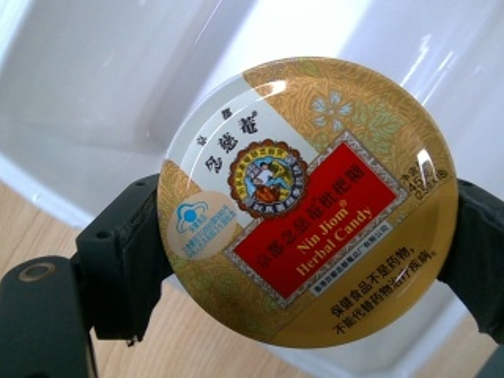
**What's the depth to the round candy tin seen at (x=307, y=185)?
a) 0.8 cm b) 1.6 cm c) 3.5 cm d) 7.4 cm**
d

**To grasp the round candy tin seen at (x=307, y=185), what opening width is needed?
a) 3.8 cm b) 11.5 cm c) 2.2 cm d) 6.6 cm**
d

